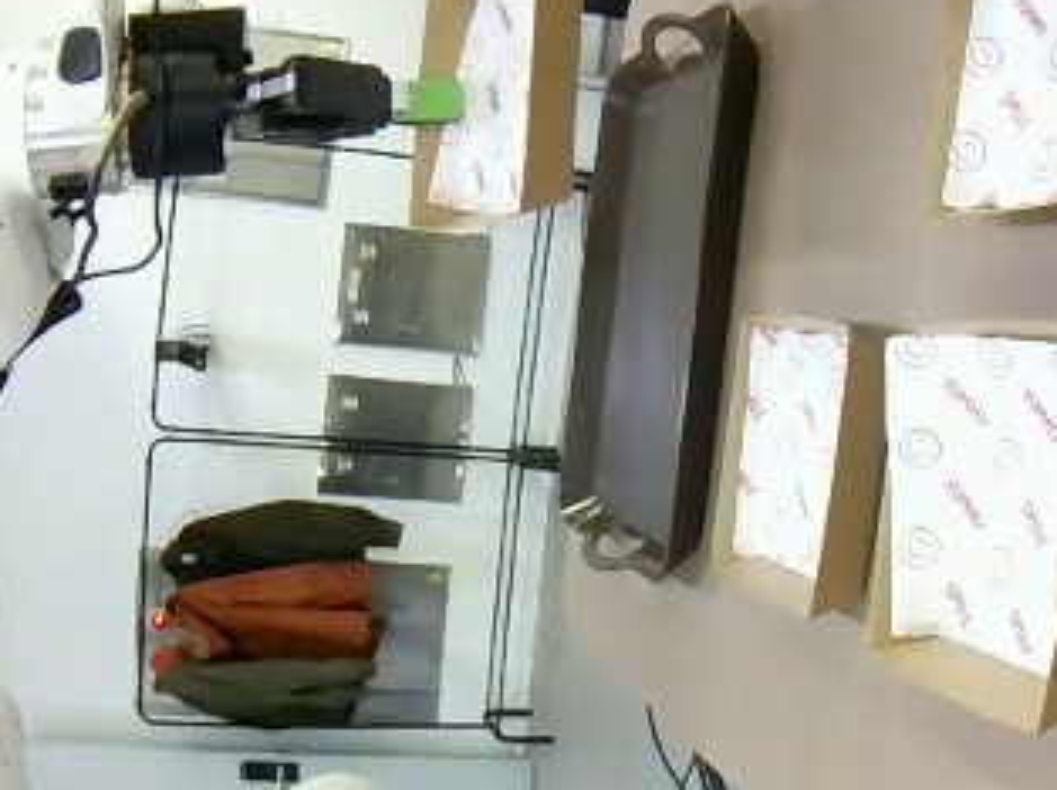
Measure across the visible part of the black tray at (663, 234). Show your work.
Physical size ≈ 41.1 cm
Edges: (623, 569), (687, 19)
Apparent size = √((687 − 623)² + (569 − 19)²) = 554 px
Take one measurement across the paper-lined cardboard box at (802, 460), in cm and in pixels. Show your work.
Physical size ≈ 15.1 cm
Edges: (783, 610), (821, 322)
Apparent size = √((821 − 783)² + (610 − 322)²) = 290 px
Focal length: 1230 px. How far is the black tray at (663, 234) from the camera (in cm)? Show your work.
Depth = focal length × physical size / apparent size = 1230 × 41.1 / 554 = 91.3 cm
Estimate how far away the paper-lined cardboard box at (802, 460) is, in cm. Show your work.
Depth = focal length × physical size / apparent size = 1230 × 15.1 / 290 = 64.0 cm
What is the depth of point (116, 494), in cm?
381.6
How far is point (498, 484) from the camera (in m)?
4.287
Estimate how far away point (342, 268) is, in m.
3.998
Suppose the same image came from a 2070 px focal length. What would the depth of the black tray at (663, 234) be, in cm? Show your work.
Depth = focal length × physical size / apparent size = 2070 × 41.1 / 554 = 153.6 cm
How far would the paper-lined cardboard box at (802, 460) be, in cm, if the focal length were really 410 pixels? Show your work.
Depth = focal length × physical size / apparent size = 410 × 15.1 / 290 = 21.3 cm
